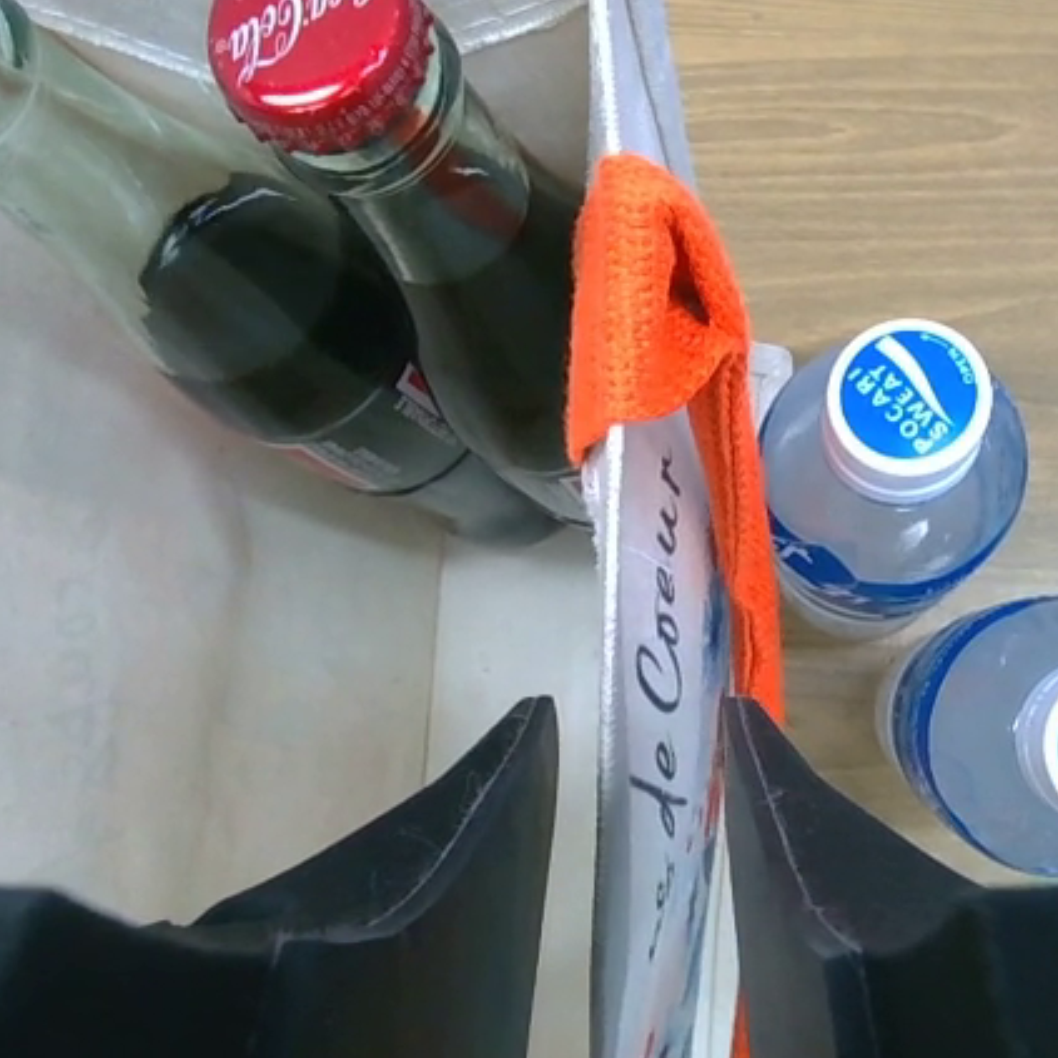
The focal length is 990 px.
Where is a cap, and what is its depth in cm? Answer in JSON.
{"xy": [314, 61], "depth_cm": 11.5}
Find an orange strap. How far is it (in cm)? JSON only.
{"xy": [660, 317], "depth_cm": 13.5}
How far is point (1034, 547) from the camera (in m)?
0.372
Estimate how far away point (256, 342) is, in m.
0.203
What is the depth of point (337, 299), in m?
0.208
